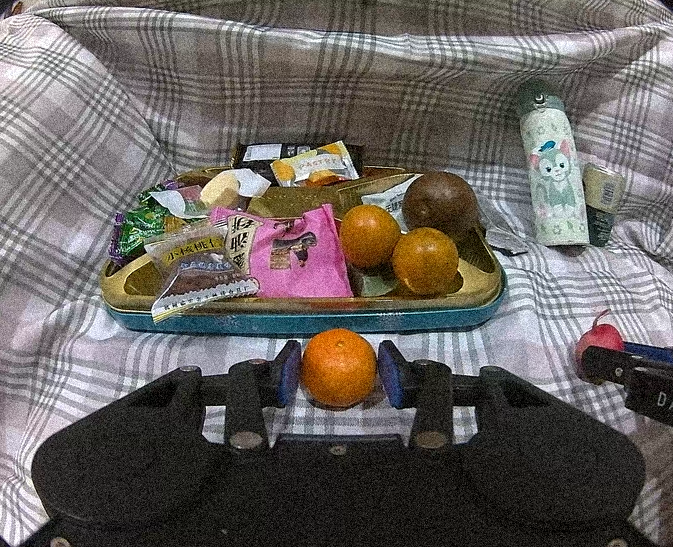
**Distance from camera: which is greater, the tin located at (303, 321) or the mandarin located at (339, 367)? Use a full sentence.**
Comparing how far the tin located at (303, 321) and the mandarin located at (339, 367) are from the camera, the farther is the tin.

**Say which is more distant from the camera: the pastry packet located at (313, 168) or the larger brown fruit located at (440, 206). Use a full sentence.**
Between the larger brown fruit located at (440, 206) and the pastry packet located at (313, 168), the one that lies farther from the camera is the pastry packet.

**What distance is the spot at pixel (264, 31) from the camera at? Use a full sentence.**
The distance from the camera to the spot at pixel (264, 31) comes out to 21.4 cm.

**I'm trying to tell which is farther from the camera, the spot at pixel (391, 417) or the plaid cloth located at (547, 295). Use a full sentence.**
Comparing the spot at pixel (391, 417) with the plaid cloth located at (547, 295), the object at greater depth is the plaid cloth located at (547, 295).

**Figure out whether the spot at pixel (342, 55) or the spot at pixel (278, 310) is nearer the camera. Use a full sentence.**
Measured from the camera, the closer of the spot at pixel (278, 310) and the spot at pixel (342, 55) is the spot at pixel (278, 310).

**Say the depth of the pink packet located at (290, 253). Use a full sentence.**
Seen from the camera, the pink packet located at (290, 253) lies at a depth of 19.4 cm.

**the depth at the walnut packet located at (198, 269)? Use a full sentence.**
The walnut packet located at (198, 269) is at a depth of 17.0 cm.

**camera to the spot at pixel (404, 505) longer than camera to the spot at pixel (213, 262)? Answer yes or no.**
no

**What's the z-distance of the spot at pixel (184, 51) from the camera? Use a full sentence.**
The z-distance from the camera to the spot at pixel (184, 51) is 22.5 cm.

